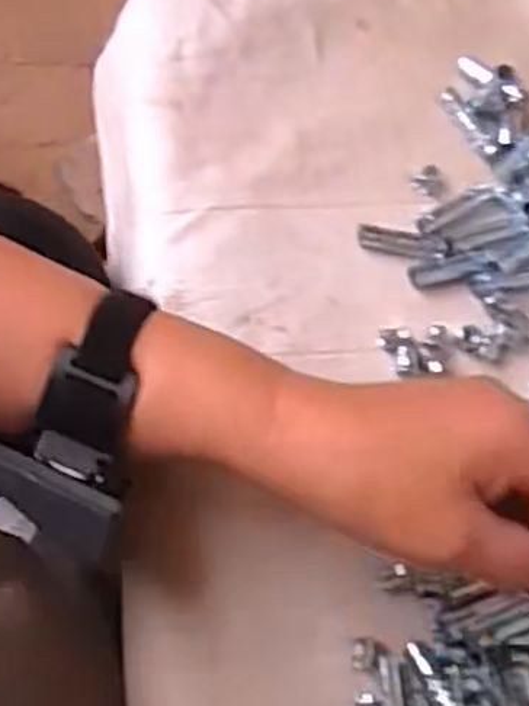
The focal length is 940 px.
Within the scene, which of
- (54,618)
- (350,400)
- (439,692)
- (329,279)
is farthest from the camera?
(54,618)

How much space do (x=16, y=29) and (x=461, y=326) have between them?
85.9 centimetres

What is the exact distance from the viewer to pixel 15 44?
1.130 m

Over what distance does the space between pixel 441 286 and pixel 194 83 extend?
170 mm

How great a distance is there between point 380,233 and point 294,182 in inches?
2.06

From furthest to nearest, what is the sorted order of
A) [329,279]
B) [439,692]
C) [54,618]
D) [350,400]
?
[54,618]
[329,279]
[439,692]
[350,400]

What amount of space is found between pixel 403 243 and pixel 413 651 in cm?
19.2

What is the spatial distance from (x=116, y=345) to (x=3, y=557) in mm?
374

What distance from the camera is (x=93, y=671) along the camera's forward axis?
73.1 cm

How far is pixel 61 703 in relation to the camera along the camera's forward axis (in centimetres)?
73.3

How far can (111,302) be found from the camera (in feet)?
1.247

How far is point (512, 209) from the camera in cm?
52.1

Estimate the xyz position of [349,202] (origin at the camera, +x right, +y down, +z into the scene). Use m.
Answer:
(0.045, -0.082, 0.512)

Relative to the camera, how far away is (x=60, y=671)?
2.411 ft

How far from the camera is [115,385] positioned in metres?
0.365

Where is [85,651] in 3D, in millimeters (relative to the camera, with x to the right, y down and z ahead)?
(-136, 218, 733)

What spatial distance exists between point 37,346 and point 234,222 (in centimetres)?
16.1

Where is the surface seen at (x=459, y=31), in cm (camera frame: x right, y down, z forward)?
(11.6, -19.0, 55.4)

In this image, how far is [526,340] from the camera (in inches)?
19.83

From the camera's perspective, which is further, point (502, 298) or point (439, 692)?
point (502, 298)

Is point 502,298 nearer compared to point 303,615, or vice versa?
point 303,615

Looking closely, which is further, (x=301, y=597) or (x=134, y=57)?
(x=134, y=57)

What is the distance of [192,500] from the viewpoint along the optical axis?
442 mm
